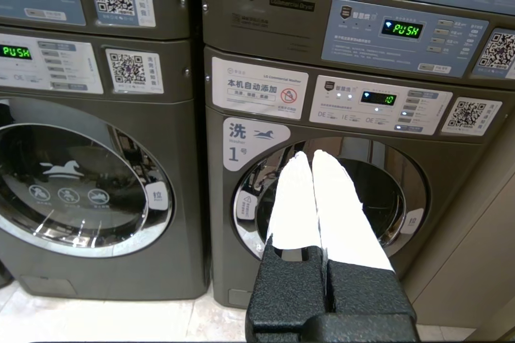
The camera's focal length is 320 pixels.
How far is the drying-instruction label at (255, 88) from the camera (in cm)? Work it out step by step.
Real size ≈ 18.8 cm
Edges: (212, 81), (304, 97)
Size in the image = √((304 - 212)² + (97 - 81)²) = 93 px
Distance = focal length · real size / size in the image = 320 · 18.8 / 93 = 64.7 cm
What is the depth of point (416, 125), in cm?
68.2
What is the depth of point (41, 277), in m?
1.07
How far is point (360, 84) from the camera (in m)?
0.62
